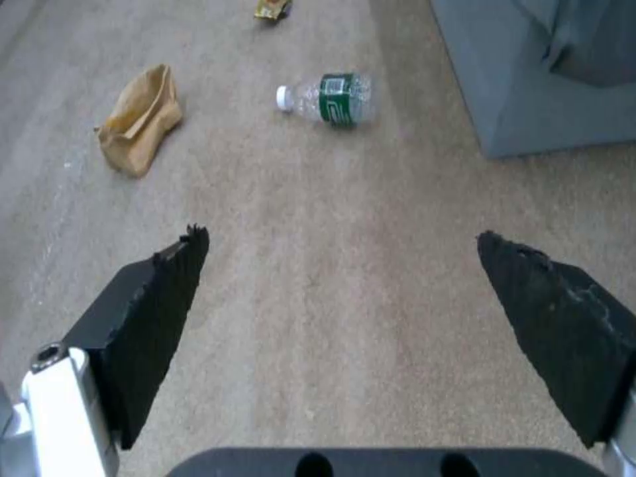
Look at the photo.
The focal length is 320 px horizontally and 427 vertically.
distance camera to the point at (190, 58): 73 cm.
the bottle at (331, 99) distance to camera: 52 cm.
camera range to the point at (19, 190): 61 cm.
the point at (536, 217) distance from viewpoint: 44 cm.
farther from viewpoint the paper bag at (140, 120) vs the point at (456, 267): The paper bag at (140, 120).
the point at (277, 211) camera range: 51 cm.
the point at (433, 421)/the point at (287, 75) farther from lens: The point at (287, 75).
